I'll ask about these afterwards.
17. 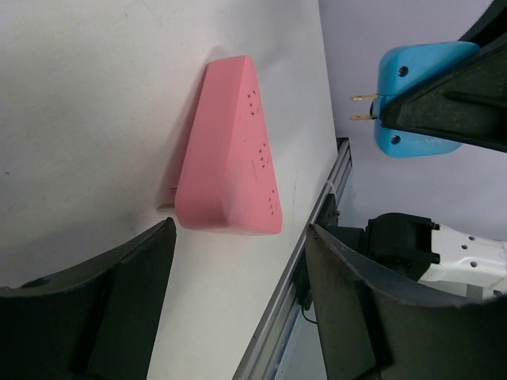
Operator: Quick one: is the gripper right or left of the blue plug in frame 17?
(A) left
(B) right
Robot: (A) left
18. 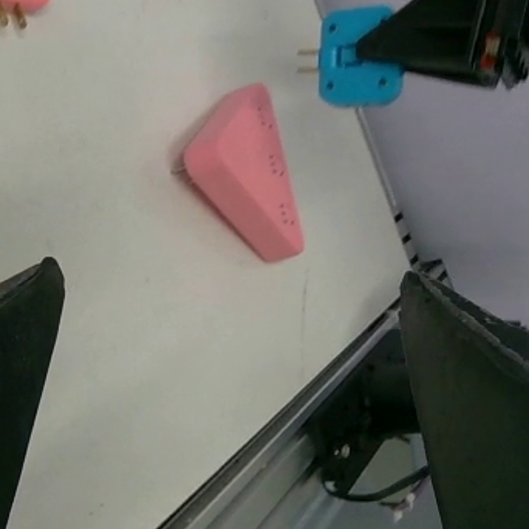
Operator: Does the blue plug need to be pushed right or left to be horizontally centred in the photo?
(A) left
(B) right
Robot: (A) left
